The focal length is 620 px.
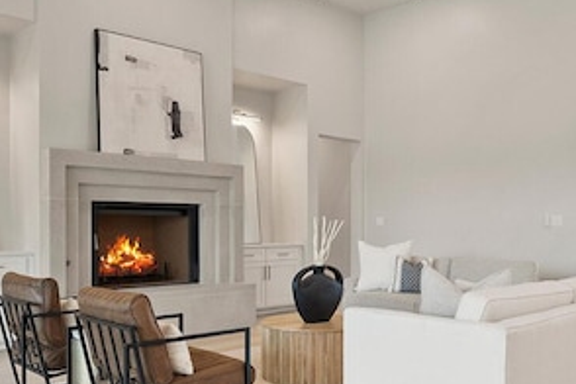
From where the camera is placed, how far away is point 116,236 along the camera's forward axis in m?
6.37

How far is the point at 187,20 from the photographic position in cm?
662

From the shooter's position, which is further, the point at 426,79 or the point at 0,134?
the point at 426,79

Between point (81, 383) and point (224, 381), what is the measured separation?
829mm

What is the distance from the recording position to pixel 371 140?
8.42m

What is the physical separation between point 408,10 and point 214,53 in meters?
2.77

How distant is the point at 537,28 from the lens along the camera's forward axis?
267 inches

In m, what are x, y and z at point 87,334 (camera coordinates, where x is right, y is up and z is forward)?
(-0.94, -0.67, 2.86)

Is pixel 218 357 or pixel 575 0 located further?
pixel 575 0

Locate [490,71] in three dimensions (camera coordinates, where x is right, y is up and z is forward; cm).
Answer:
(233, 137, 718)

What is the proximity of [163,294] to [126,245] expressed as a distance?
810mm

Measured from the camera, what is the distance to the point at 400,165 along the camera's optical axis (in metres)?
8.05

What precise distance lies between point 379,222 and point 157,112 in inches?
135

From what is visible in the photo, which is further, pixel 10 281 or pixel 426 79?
pixel 426 79

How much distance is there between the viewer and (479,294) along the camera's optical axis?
8.96 ft

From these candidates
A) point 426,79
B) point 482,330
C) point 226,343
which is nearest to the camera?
point 482,330

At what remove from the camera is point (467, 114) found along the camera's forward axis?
7372 millimetres

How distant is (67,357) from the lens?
10.4 ft

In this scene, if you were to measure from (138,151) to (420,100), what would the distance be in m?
3.68

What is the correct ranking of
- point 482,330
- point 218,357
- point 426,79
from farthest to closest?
point 426,79
point 218,357
point 482,330

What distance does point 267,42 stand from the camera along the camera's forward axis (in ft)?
24.5

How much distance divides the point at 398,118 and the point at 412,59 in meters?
0.75

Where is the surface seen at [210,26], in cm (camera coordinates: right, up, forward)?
(-83, 177, 683)
